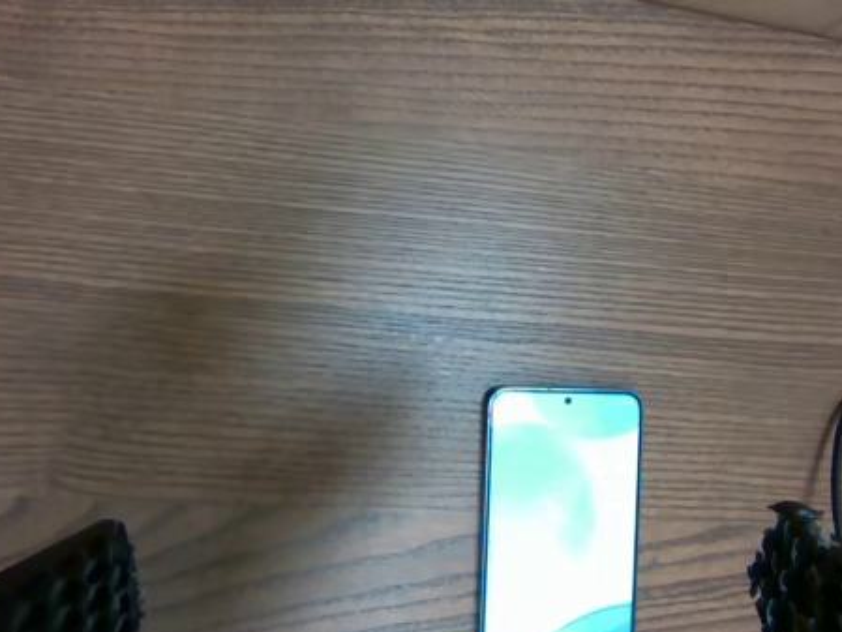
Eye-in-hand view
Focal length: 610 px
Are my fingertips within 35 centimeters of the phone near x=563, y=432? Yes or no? yes
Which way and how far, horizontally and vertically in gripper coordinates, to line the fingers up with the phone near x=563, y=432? 6.2 centimeters right, 9.0 centimeters down
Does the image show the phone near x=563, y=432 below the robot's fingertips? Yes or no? no
